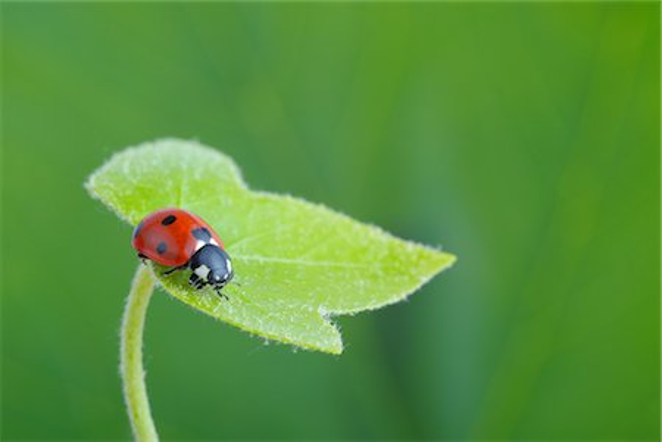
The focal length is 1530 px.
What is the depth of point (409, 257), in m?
0.098
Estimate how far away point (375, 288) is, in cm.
9.5
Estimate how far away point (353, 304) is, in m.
0.092
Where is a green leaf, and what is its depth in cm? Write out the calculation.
Position in the image: (268, 246)
Endpoints: (97, 170), (400, 299)
Span in the image = sqrt((400 - 97)^2 + (299 - 170)^2) = 329 px
Actual span ≈ 2.1 cm
Depth = focal length * actual span / span in the image = 1530 * 2.1 / 329 = 9.8 cm
